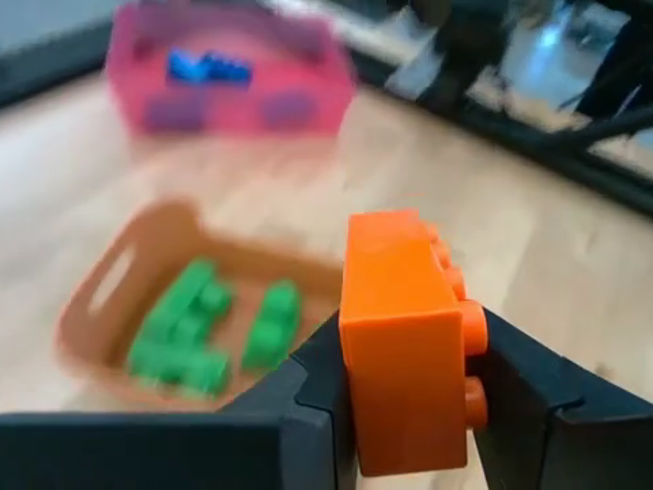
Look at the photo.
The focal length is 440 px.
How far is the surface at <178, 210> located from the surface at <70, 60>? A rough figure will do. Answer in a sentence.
In the real scene, the surface at <178, 210> and the surface at <70, 60> are separated by 33 cm, point to point.
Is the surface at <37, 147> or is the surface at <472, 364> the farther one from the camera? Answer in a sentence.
From the camera's viewpoint, the farther of the surface at <37, 147> and the surface at <472, 364> is the surface at <37, 147>.
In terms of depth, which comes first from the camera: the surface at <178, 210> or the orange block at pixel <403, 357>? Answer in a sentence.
Checking the surface at <178, 210> against the orange block at pixel <403, 357>, the one with less depth is the orange block at pixel <403, 357>.
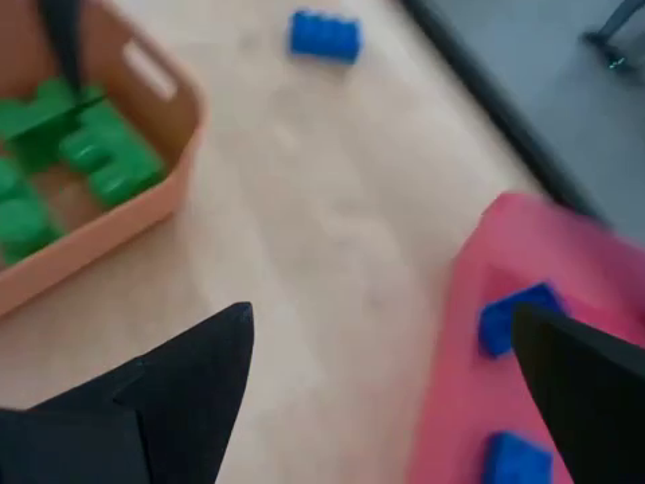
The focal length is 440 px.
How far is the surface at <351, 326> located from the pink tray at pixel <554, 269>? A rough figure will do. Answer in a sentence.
In the real scene, the surface at <351, 326> and the pink tray at pixel <554, 269> are separated by 16 cm, point to point.
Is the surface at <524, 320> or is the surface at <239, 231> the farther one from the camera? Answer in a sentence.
From the camera's viewpoint, the farther of the surface at <524, 320> and the surface at <239, 231> is the surface at <239, 231>.
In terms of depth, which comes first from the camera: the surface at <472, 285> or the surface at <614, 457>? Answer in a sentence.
Checking the surface at <472, 285> against the surface at <614, 457>, the one with less depth is the surface at <614, 457>.
